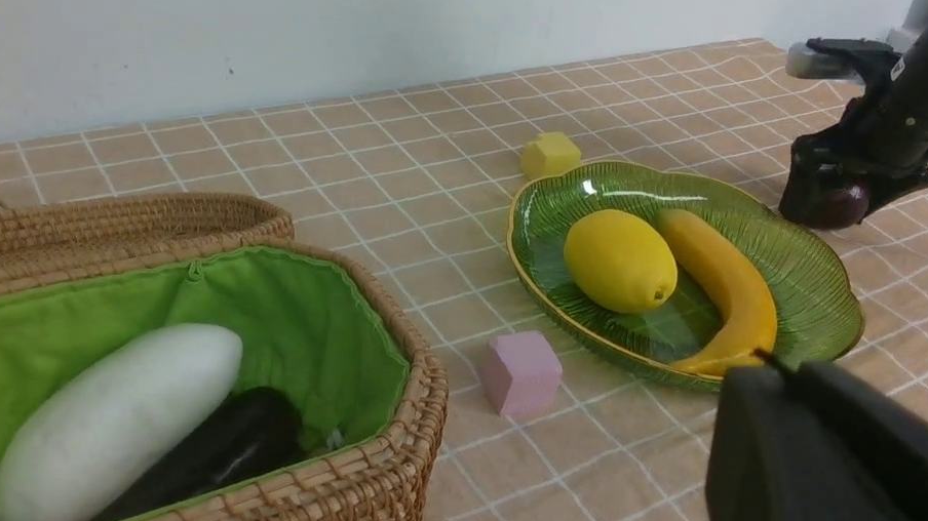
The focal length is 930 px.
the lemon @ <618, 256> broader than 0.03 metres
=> Yes.
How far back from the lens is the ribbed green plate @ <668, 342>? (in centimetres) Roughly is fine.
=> About 65 centimetres.
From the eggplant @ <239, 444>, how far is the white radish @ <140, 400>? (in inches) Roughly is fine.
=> About 2 inches.
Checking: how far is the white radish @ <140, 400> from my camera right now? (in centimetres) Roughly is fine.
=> About 42 centimetres.
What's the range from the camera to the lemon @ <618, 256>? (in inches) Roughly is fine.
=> About 25 inches.
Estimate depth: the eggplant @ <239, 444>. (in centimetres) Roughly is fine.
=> About 44 centimetres.
